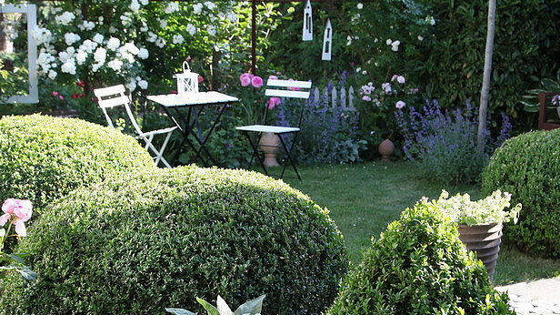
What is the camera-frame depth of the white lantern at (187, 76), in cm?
823.4
